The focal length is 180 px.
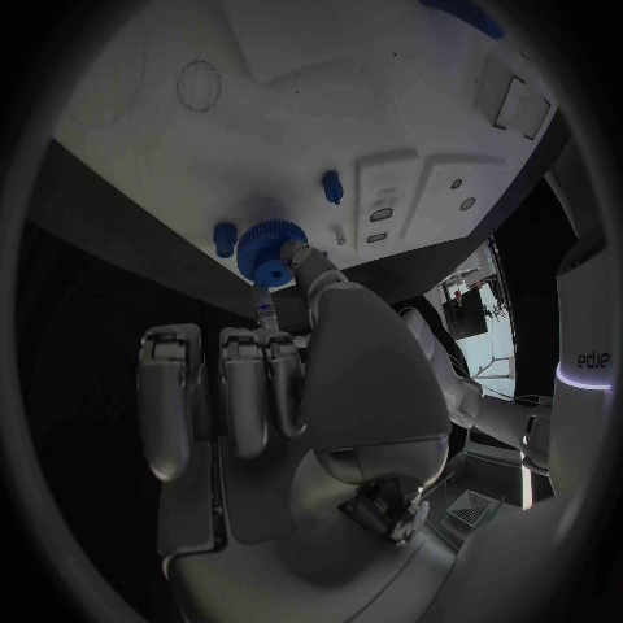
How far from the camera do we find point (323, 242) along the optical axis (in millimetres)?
203

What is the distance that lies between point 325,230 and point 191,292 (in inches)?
8.56

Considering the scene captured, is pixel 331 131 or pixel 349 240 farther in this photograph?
pixel 349 240

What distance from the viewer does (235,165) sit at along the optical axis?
3.79 inches

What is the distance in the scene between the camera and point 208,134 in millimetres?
72

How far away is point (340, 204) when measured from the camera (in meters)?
0.151

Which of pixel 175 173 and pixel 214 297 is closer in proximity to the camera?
pixel 175 173

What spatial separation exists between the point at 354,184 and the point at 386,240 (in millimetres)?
101

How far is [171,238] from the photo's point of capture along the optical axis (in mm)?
133

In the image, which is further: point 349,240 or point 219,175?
point 349,240

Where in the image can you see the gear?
[273,251]

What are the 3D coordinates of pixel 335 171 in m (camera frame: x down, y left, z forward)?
(-0.086, -0.021, 0.118)

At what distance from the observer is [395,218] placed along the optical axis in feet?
0.549

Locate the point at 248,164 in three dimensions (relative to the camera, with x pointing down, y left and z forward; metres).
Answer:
(-0.080, 0.040, 0.098)

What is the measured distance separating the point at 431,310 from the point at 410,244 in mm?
1480

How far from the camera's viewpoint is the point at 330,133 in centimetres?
9.0

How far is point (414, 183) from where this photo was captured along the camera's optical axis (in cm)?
13.2

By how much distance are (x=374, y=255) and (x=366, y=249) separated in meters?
0.046
